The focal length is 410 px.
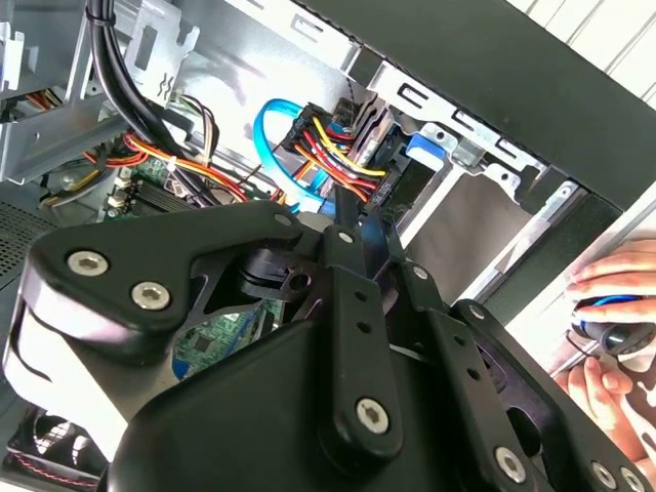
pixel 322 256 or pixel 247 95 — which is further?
pixel 247 95

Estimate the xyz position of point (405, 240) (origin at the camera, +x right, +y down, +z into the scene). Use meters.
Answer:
(0.040, -0.002, 0.205)

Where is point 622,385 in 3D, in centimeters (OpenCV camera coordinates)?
(29.6, 14.2, 40.1)

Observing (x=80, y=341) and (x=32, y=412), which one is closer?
(x=80, y=341)

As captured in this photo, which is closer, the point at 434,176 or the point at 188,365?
the point at 434,176

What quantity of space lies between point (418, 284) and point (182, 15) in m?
0.227

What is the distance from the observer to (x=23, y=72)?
24.5 cm

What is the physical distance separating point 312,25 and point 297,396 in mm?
129

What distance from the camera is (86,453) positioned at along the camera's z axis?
338 mm

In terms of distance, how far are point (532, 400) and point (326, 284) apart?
55 mm

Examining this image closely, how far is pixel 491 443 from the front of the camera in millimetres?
67

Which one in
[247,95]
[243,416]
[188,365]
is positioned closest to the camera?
[243,416]

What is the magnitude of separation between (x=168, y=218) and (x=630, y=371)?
48.4cm

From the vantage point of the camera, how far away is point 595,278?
0.369m

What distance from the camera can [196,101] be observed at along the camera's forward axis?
28.4 centimetres

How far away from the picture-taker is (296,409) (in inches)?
2.63

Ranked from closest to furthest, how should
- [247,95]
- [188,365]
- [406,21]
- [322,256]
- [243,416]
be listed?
[243,416] < [322,256] < [406,21] < [247,95] < [188,365]

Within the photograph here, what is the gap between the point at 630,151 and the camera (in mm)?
158

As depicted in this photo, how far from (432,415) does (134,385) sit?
0.054m

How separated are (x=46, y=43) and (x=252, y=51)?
133 millimetres

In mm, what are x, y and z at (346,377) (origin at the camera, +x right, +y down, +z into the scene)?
(3, 22, 68)

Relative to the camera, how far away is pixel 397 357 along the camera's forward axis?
9.0cm

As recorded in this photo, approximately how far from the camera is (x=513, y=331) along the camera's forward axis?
1.404 feet
